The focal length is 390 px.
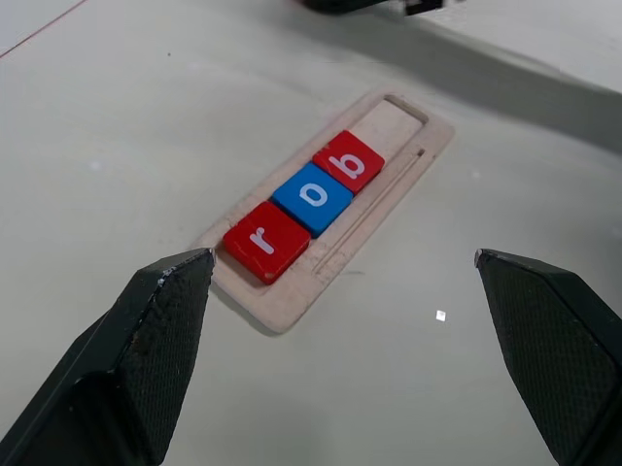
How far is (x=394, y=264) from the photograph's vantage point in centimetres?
18.8

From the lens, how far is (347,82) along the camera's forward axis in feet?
0.81

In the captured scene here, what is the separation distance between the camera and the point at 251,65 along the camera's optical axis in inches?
9.42

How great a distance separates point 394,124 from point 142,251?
6.22 inches

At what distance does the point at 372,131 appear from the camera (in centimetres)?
22.7

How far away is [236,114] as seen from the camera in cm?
21.9

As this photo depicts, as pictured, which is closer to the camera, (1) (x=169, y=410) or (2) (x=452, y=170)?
(1) (x=169, y=410)

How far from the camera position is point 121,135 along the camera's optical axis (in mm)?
197

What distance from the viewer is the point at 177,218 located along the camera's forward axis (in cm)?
18.1

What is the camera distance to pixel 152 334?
0.07 metres

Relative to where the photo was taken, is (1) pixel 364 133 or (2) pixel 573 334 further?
(1) pixel 364 133

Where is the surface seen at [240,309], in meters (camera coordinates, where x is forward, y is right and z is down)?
(0.165, -0.030, 0.032)

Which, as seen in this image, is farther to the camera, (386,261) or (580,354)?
(386,261)

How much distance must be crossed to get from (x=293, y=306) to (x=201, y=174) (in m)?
0.08

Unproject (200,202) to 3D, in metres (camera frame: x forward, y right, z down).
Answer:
(0.187, -0.054, -0.016)

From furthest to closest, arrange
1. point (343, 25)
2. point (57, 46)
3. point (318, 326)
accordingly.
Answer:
point (343, 25), point (57, 46), point (318, 326)

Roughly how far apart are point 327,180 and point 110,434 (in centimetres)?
15.6

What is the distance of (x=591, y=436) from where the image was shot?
2.44 inches

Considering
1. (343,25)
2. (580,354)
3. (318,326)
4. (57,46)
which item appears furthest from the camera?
(343,25)

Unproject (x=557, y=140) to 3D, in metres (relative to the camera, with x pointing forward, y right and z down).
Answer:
(0.249, 0.162, -0.062)

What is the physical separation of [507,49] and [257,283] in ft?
0.88

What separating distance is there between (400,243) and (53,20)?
0.802 ft

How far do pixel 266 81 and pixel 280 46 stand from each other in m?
0.03
